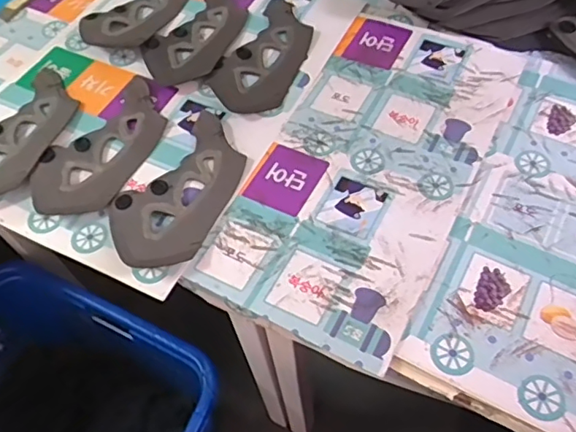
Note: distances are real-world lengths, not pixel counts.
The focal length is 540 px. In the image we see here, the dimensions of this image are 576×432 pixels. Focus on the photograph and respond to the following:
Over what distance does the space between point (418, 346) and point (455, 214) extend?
16.6 centimetres

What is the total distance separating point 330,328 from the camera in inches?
20.75

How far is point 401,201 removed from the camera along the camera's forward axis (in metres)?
0.609

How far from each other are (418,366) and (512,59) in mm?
479

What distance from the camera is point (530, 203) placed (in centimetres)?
61.0

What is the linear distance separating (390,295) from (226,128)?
0.300 metres

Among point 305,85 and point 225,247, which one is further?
point 305,85

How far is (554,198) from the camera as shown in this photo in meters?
0.615

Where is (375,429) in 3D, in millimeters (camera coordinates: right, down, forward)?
(192, 467, 1177)

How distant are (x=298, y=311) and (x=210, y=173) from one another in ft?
0.680

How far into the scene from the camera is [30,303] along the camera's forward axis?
1.093 m

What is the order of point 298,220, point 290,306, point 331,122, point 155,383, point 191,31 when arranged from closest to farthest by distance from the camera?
1. point 290,306
2. point 298,220
3. point 331,122
4. point 191,31
5. point 155,383

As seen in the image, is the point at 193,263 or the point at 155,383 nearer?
the point at 193,263

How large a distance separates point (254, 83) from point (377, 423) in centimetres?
80.4

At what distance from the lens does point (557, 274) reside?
1.831 ft

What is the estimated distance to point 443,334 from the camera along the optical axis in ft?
1.715

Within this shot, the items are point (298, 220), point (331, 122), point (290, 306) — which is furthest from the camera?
point (331, 122)

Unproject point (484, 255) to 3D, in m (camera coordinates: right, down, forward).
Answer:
(0.211, 0.043, 0.574)

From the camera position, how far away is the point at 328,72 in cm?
74.1

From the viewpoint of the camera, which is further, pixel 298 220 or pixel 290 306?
pixel 298 220

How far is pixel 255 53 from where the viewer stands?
75.9 cm

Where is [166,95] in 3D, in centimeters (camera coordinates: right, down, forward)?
(-16.4, -16.3, 73.5)

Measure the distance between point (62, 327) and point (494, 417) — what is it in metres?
0.921
